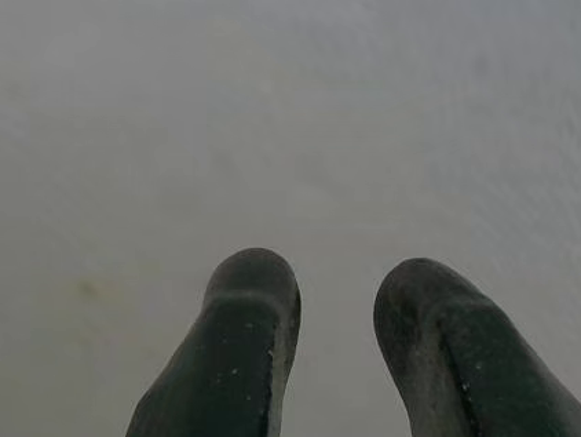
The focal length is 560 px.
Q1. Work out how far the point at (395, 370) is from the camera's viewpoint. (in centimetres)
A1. 10 cm

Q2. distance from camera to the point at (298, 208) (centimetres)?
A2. 22 cm

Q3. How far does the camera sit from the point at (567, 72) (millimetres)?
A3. 169 mm

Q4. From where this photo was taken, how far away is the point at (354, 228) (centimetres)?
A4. 22 cm

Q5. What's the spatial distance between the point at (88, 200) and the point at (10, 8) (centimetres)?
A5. 8 cm

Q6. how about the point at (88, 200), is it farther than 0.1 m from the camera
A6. yes

